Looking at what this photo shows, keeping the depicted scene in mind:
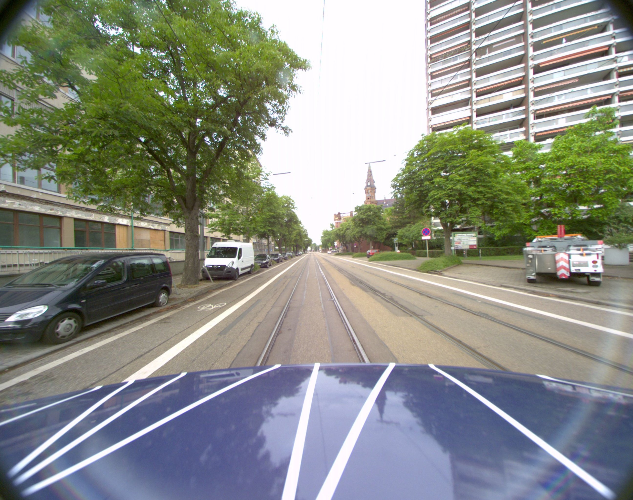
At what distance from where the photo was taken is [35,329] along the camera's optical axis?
12.9 feet

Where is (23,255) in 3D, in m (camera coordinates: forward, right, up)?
(14.37, -19.02, -0.18)

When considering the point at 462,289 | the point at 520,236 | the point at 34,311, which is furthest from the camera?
the point at 520,236

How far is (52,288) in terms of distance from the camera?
17.7 ft

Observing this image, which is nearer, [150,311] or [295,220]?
[150,311]

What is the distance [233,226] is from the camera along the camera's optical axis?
65.8 feet

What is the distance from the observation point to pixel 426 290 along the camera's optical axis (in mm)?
8996

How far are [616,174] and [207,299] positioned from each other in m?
29.7

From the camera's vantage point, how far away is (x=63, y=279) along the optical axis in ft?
18.7

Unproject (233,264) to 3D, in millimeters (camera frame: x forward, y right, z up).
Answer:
(13369, -5048, -723)

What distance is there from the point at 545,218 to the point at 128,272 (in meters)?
34.2

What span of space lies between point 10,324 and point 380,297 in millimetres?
8471

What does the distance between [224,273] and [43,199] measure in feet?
48.6

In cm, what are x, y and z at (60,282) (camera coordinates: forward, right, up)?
(563, -652, -75)

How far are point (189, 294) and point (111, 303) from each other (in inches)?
155

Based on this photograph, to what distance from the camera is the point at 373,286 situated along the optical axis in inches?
394

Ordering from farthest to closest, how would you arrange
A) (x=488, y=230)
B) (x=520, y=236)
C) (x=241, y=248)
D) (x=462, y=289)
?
(x=520, y=236) > (x=488, y=230) > (x=241, y=248) > (x=462, y=289)

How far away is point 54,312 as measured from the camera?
4.22 meters

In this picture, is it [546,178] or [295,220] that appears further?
[295,220]

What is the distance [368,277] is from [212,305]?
27.9 feet

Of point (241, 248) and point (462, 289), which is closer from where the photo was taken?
point (462, 289)

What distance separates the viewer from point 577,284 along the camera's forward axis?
29.1ft

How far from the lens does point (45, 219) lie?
53.6 ft
